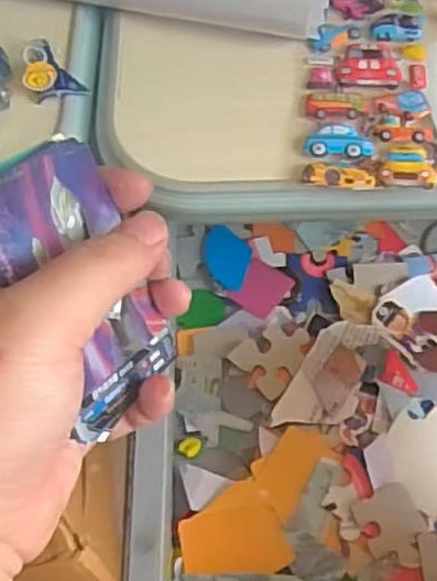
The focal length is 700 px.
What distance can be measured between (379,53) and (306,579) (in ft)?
0.832

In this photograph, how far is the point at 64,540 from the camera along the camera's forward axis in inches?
19.18

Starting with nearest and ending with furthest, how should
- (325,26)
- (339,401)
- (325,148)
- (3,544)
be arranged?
(3,544), (325,148), (325,26), (339,401)

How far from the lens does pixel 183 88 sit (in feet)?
1.085

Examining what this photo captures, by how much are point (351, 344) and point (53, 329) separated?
238 mm

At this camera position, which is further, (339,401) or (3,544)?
(339,401)

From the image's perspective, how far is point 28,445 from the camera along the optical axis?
0.605 feet

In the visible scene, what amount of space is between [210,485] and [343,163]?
0.573ft

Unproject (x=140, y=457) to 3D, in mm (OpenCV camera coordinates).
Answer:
(-37, 79, 335)

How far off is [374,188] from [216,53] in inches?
4.24

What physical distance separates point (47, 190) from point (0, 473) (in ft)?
0.287

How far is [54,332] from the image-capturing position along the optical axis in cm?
18.8

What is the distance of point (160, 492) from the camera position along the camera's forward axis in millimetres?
326

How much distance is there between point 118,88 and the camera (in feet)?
1.083

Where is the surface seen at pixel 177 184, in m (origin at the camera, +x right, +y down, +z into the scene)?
(-0.017, -0.045, 0.303)

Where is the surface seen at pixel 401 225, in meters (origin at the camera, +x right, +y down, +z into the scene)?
(0.114, -0.041, 0.434)

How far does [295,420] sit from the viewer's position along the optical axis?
1.225 feet

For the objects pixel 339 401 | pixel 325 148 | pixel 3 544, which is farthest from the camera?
pixel 339 401

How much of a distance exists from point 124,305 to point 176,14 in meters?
0.177

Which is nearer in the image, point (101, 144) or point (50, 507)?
point (50, 507)

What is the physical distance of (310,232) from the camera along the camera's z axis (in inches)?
16.78

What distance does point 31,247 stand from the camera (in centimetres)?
21.4

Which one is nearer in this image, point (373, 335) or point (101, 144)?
point (101, 144)
